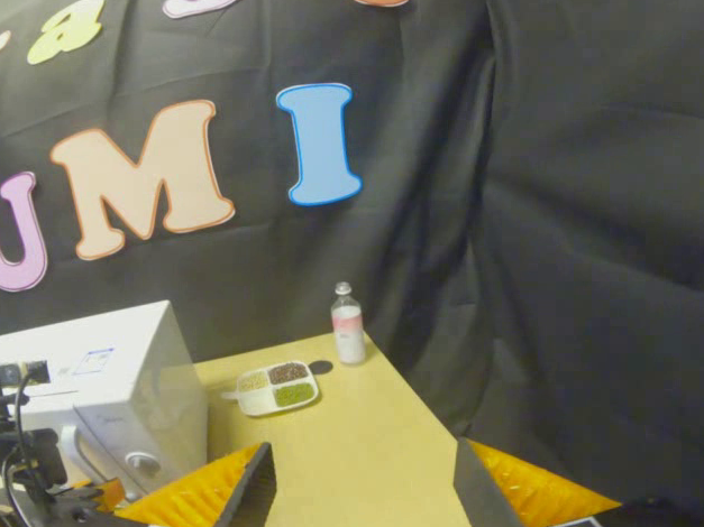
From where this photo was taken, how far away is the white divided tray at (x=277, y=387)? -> ~64.4 cm
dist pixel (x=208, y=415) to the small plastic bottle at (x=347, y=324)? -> ~34.2 cm
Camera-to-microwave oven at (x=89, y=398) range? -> ~28.4 cm
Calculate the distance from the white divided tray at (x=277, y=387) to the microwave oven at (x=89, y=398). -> ~40.4 cm
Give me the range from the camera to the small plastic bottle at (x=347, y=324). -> ~68.2 cm
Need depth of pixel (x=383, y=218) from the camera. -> ~80.3 cm
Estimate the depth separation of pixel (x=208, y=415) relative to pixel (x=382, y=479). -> ~17.3 cm
